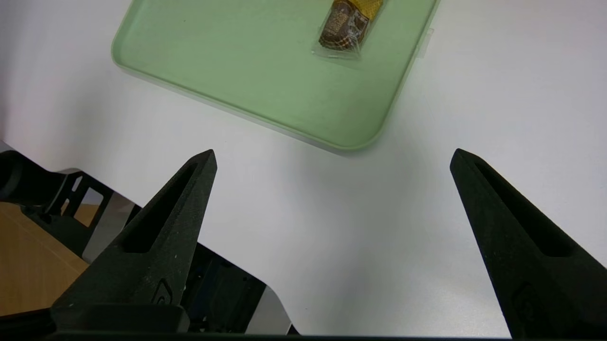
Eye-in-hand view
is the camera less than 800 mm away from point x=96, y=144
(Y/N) Y
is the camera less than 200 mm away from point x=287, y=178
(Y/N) N
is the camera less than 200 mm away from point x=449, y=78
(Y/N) N
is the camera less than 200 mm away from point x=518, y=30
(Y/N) N
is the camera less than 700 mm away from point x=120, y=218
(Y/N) Y
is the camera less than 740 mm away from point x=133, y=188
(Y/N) Y
